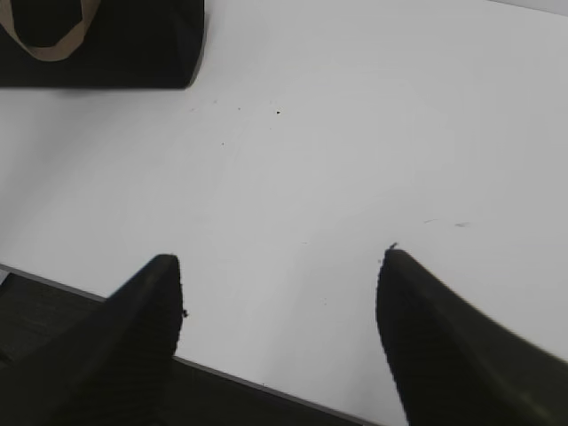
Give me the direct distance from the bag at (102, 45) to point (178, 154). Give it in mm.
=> approximately 144 mm
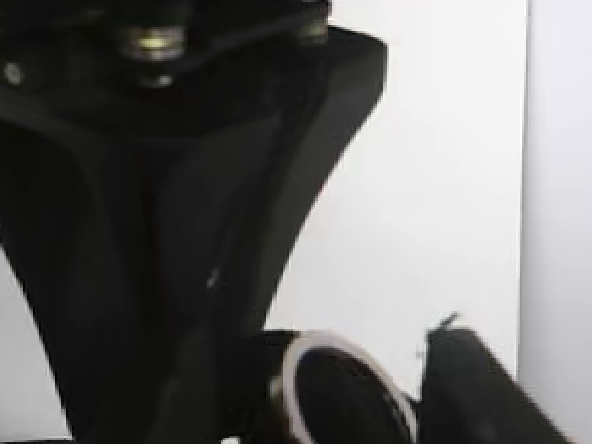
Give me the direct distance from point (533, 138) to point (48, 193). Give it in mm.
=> approximately 426 mm
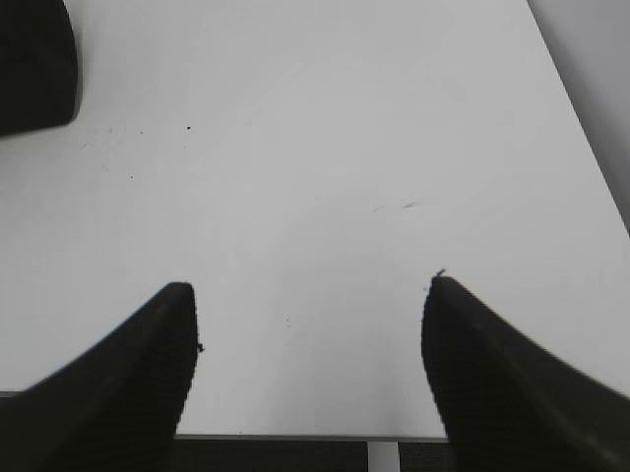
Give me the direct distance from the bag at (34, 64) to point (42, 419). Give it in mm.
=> approximately 431 mm
